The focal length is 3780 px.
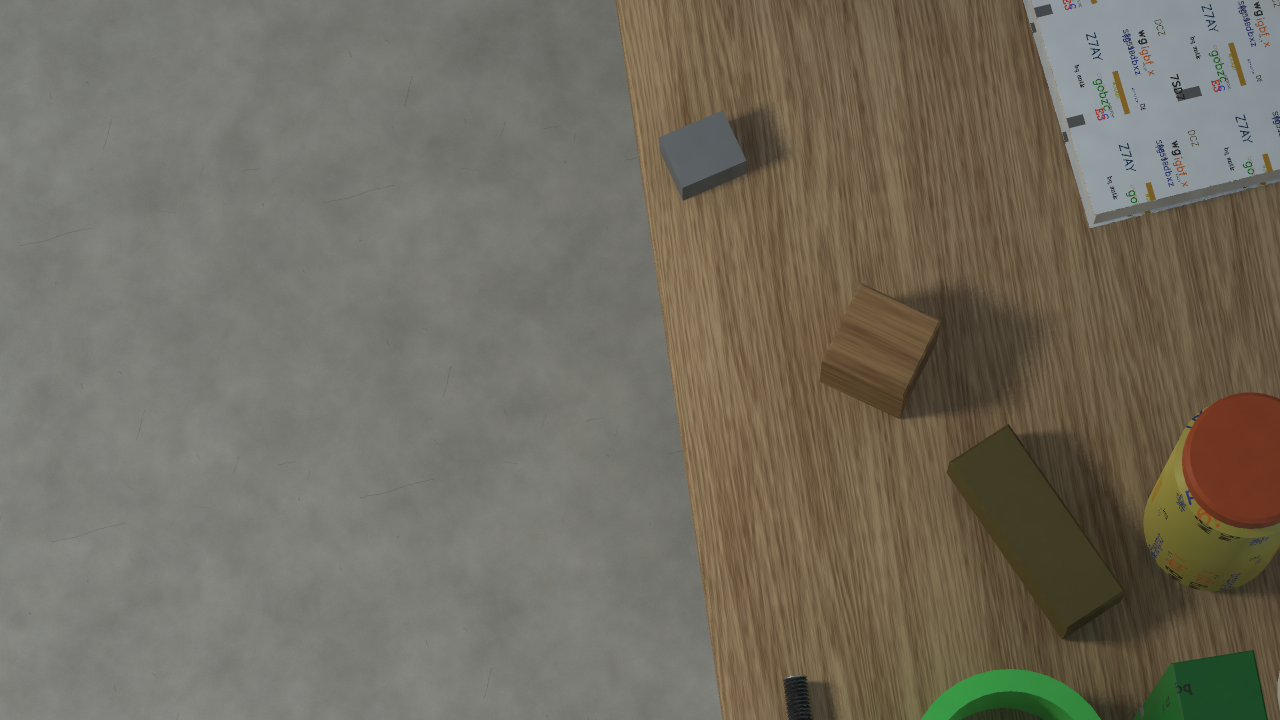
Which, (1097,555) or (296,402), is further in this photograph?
(296,402)

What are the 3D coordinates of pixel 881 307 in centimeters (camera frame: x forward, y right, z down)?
(180.9, 11.5, -2.5)

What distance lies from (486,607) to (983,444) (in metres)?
0.963

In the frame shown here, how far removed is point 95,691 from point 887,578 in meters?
1.036

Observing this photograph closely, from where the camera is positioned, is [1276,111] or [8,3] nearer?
[1276,111]

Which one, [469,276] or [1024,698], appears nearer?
[1024,698]

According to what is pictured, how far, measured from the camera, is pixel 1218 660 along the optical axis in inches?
63.74

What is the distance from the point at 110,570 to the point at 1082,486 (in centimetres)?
108.7

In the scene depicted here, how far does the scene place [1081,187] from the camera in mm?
1866

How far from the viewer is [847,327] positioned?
71.12 inches

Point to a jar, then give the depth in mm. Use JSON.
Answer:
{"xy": [1219, 496], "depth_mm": 1673}

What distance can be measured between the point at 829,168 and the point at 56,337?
1.049 m

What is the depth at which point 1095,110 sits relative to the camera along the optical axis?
6.077 ft

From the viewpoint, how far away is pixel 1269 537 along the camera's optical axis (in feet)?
5.559

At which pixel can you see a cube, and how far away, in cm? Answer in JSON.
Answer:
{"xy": [879, 350], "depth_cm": 180.3}

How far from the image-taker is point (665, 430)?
2753mm

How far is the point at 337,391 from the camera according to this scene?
9.069 feet

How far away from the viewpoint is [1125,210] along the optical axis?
185.1 cm

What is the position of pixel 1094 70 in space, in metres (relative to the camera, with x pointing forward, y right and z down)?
(1.857, 0.223, -0.142)
